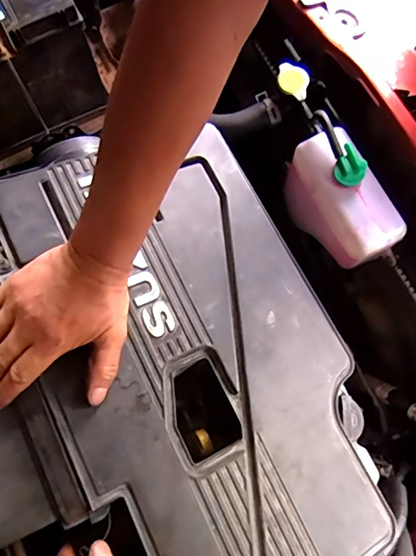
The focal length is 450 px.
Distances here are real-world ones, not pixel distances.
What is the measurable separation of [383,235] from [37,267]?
415mm

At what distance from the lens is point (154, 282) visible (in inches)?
17.70

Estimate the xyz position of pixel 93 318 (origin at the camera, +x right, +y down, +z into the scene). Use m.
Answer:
(-0.097, 0.034, 0.386)

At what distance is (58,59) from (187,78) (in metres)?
0.437

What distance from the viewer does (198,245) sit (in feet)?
1.562

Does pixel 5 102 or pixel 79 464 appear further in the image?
pixel 5 102

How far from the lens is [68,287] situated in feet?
1.268

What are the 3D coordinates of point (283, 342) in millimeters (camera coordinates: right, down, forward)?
(77, 66, 462)

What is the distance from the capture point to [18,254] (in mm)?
432

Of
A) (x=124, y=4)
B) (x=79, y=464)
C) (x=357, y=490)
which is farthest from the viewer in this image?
(x=124, y=4)

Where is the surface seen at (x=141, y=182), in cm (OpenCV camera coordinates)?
(-5.1, -7.3, 34.7)

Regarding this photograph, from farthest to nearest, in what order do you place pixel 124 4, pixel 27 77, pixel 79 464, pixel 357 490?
pixel 124 4
pixel 27 77
pixel 357 490
pixel 79 464

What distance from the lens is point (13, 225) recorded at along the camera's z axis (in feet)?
1.440

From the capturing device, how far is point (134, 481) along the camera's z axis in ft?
1.272

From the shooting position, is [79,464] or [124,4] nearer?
[79,464]

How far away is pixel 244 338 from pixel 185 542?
7.26 inches

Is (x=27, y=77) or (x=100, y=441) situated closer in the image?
(x=100, y=441)

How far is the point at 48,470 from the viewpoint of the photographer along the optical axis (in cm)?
38.0

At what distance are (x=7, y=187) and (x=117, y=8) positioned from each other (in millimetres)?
530

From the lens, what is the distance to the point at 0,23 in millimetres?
563

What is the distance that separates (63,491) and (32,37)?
53.5 cm

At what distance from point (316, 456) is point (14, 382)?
27.9cm

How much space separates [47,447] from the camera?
15.12 inches
